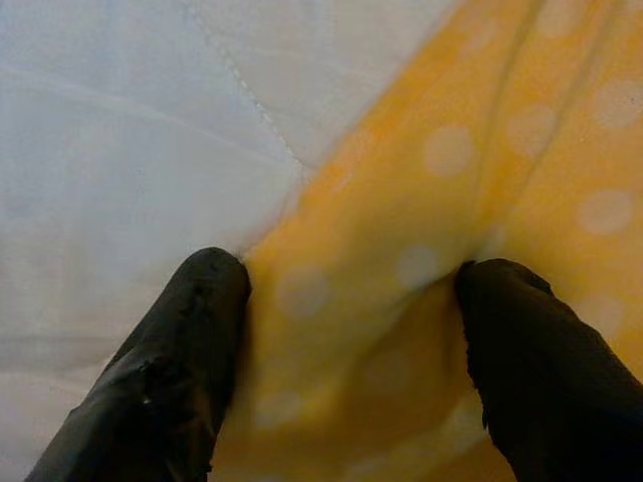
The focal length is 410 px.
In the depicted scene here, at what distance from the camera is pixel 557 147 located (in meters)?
0.092

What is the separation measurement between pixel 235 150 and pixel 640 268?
99 millimetres

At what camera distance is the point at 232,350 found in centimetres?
8.1

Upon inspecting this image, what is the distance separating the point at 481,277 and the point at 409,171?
0.089 ft

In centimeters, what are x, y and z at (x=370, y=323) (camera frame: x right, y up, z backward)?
(1.1, -2.0, -9.2)

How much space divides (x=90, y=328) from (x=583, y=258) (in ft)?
0.390

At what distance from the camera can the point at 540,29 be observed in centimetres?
8.6

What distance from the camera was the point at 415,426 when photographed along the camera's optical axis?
9.8 centimetres

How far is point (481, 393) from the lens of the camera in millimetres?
83

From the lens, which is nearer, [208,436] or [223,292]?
[208,436]

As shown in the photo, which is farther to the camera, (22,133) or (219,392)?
(22,133)

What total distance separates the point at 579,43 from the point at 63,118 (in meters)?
0.117

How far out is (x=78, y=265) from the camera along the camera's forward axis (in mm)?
97

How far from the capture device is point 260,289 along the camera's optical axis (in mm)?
94

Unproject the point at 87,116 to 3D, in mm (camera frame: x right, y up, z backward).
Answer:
(-55, 28, -95)

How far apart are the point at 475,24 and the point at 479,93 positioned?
0.050ft

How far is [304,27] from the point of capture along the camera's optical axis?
0.308ft

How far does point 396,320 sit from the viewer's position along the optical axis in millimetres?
92

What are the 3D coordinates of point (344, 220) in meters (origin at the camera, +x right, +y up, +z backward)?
(0.005, 0.004, -0.089)

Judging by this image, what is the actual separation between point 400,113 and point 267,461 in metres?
0.085
